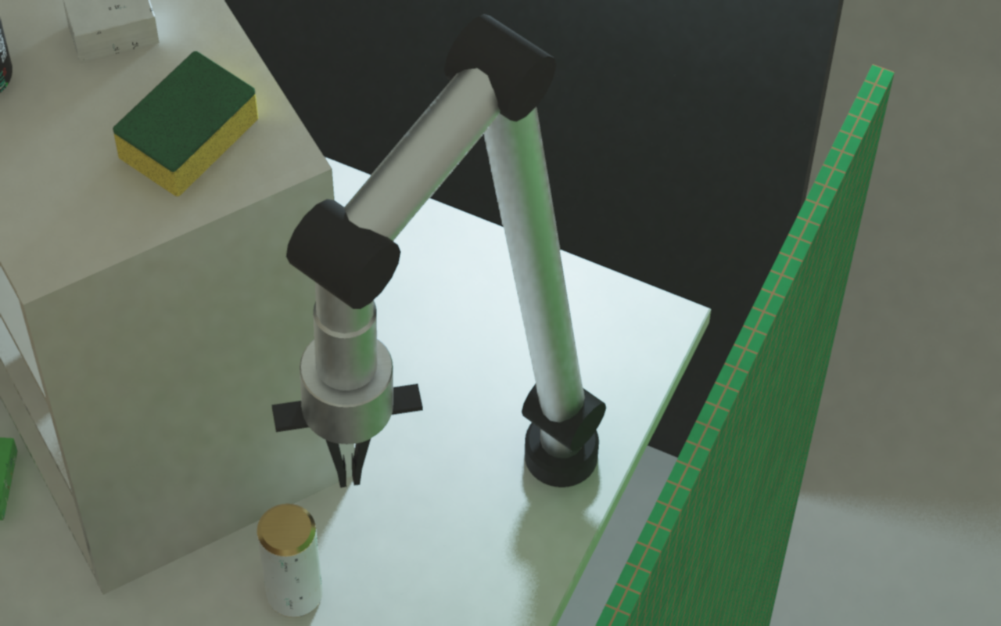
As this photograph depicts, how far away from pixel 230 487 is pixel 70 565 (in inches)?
7.15

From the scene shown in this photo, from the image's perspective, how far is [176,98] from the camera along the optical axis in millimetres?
2052

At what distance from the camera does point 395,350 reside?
2571mm

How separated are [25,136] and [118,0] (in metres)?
0.137

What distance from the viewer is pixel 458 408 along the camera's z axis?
2.536 m

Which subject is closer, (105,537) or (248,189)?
(248,189)

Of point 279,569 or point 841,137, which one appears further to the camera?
point 279,569

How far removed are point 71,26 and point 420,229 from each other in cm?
63.1

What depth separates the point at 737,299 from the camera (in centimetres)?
307.1

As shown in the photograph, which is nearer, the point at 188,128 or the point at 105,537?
the point at 188,128

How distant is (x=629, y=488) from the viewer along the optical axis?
134.43 inches

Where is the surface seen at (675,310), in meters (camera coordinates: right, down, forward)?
(0.176, -0.003, 2.600)

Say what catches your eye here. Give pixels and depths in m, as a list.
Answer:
- sponge (185, 123): 2.039 m

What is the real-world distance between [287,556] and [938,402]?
142.3 cm

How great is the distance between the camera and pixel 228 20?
2.146 meters

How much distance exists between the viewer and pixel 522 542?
2.458 m

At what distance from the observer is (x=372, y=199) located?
1803 millimetres

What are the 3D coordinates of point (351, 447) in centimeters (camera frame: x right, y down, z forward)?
(-14.2, 12.8, 245.0)
